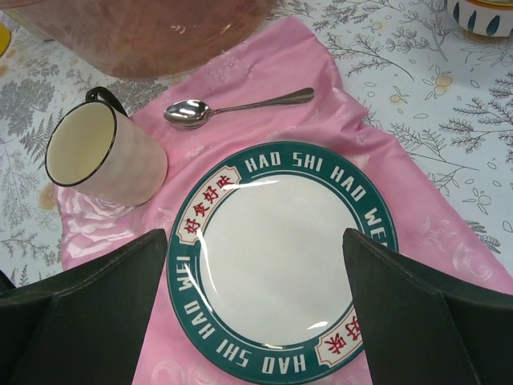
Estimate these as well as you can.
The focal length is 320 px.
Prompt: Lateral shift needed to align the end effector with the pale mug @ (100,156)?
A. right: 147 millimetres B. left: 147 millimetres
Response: B. left: 147 millimetres

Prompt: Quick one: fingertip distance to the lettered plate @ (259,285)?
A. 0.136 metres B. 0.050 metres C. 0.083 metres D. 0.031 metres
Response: A. 0.136 metres

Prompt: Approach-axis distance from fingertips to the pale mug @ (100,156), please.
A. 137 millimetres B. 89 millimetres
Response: A. 137 millimetres

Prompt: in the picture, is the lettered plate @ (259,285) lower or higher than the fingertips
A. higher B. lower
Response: B. lower

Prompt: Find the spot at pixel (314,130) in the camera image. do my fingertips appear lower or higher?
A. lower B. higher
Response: A. lower

